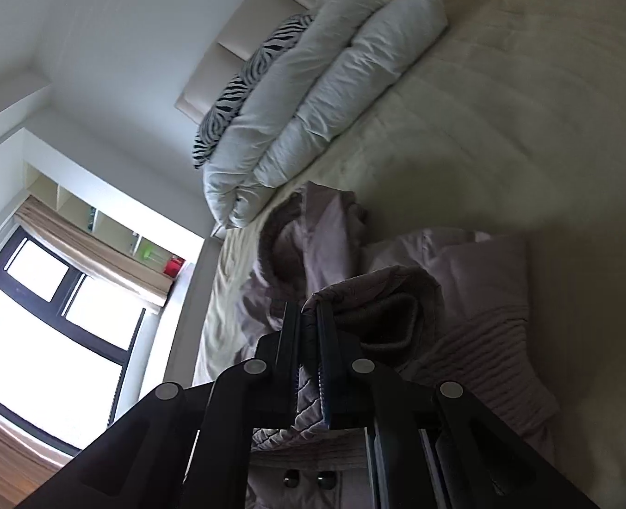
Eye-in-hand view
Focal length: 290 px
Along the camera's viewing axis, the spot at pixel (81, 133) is 1597 millimeters out.
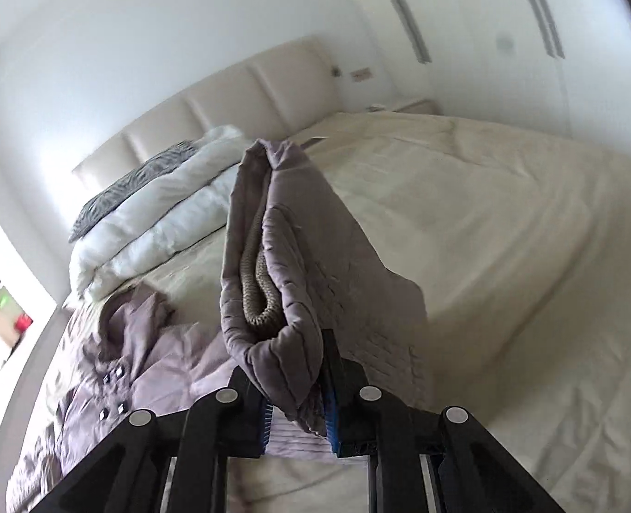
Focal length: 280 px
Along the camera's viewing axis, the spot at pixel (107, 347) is 493 millimeters out.
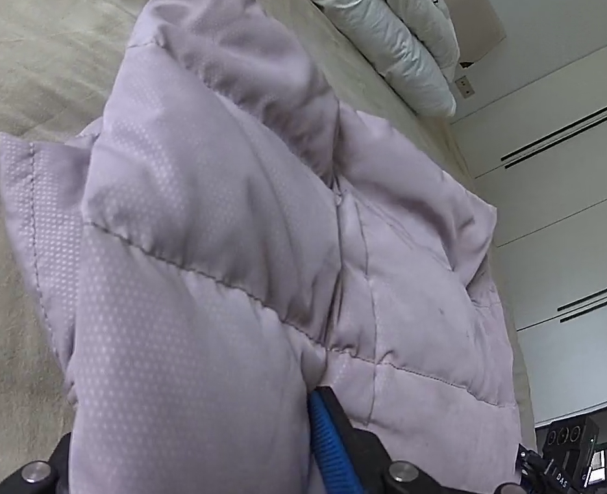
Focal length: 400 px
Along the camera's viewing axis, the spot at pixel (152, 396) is 60 millimeters out.
